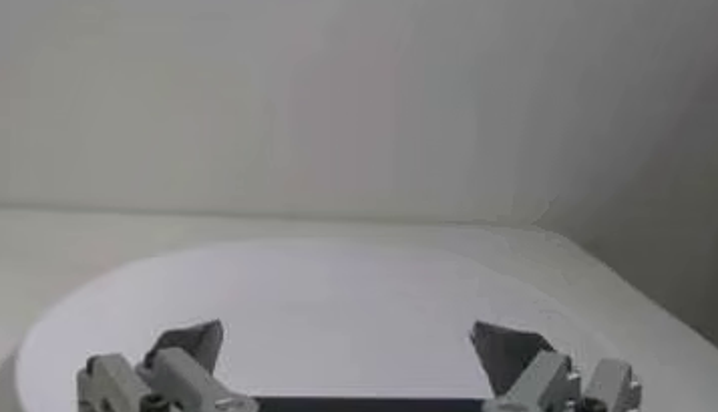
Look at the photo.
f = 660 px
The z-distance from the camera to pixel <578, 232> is 71 cm.
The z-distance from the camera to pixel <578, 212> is 70 cm.
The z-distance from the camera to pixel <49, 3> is 60 cm.
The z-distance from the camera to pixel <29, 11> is 60 cm.
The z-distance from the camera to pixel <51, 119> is 63 cm.
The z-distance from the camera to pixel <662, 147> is 69 cm.
